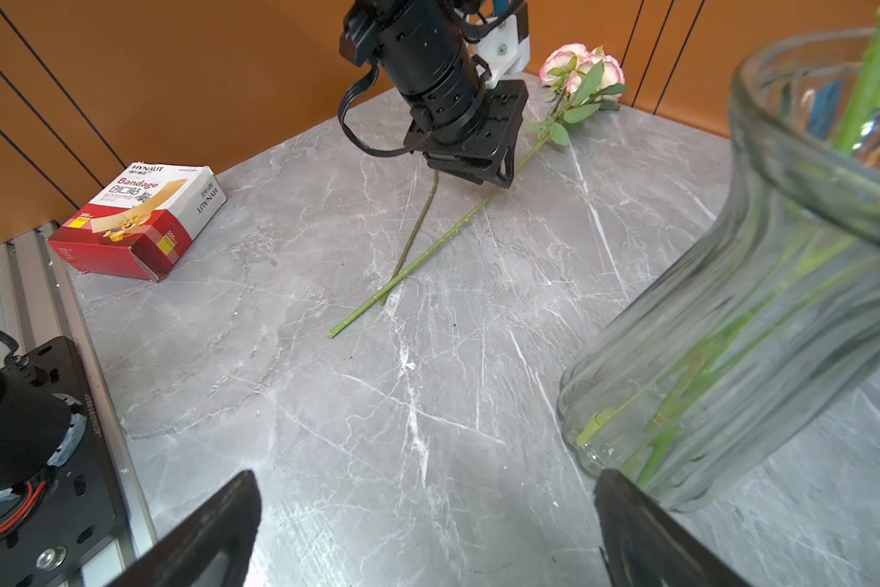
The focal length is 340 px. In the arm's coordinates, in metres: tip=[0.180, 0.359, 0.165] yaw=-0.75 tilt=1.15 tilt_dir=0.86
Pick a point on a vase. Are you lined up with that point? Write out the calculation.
Vase: at (786, 305)
Spot straight below the gripper: (443, 541)
Error right in the picture ~ 0.113 m
Error up in the picture ~ 0.041 m
Picture right, in the arm's axes = (cos(yaw), sin(yaw)) = (cos(-0.75), sin(-0.75)) = (0.732, -0.682)
Picture up, in the arm's axes = (-sin(yaw), cos(yaw)) = (0.682, 0.732)
Move = error right * picture right + error up * picture up = 0.113 * (0.732, -0.682) + 0.041 * (0.682, 0.732) = (0.111, -0.047) m
Goal = tip + move = (0.180, 0.359) + (0.111, -0.047) = (0.291, 0.312) m
Length of the move = sqrt(0.111**2 + (-0.047)**2) = 0.121 m
Lined up (within 0.02 m)? 0.121 >= 0.02, so no
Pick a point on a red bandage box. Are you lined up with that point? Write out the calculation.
Red bandage box: at (134, 230)
Spot straight below the gripper: (443, 541)
Error right in the picture ~ -0.302 m
Error up in the picture ~ 0.246 m
Picture right, in the arm's axes = (cos(yaw), sin(yaw)) = (cos(-0.75), sin(-0.75)) = (0.732, -0.682)
Picture up, in the arm's axes = (-sin(yaw), cos(yaw)) = (0.682, 0.732)
Move = error right * picture right + error up * picture up = -0.302 * (0.732, -0.682) + 0.246 * (0.682, 0.732) = (-0.053, 0.386) m
Goal = tip + move = (0.180, 0.359) + (-0.053, 0.386) = (0.127, 0.745) m
Length of the move = sqrt((-0.053)**2 + 0.386**2) = 0.390 m
Lined up (within 0.02 m)? 0.390 >= 0.02, so no
